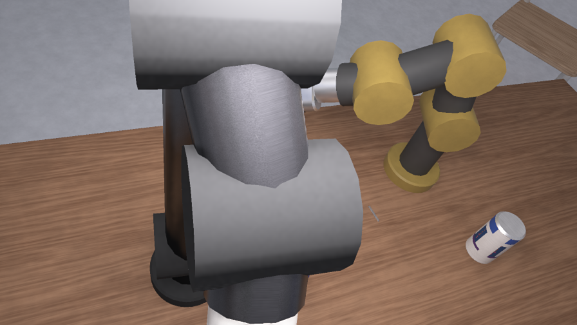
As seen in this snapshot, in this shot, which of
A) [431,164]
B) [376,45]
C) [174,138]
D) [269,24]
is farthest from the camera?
[431,164]

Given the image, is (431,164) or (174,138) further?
(431,164)

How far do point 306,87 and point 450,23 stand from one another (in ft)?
1.958

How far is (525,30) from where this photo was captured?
2010 mm

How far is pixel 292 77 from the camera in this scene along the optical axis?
26.2 centimetres

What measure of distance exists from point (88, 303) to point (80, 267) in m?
0.068

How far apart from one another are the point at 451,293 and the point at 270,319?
0.690 meters

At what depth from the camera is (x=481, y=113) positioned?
125.8 cm

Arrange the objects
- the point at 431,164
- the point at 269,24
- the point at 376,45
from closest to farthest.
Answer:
the point at 269,24 < the point at 376,45 < the point at 431,164

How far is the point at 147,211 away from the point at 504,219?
0.719m

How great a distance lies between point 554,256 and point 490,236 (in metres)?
0.244

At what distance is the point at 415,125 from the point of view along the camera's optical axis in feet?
3.813

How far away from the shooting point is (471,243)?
925 millimetres

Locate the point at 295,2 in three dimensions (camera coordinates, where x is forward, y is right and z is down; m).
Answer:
(0.228, 0.004, -0.086)

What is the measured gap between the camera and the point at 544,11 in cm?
217.5

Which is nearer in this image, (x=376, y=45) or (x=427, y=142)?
(x=376, y=45)

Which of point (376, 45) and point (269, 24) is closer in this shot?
point (269, 24)

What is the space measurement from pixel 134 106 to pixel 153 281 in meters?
1.260

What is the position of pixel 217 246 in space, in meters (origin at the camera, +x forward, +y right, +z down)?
(0.258, -0.043, 0.051)

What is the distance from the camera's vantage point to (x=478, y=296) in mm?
880

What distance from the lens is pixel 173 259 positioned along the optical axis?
2.090ft

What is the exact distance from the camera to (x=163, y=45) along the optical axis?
8.65 inches

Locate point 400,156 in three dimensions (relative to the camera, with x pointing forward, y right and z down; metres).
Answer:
(1.024, 0.271, -0.015)
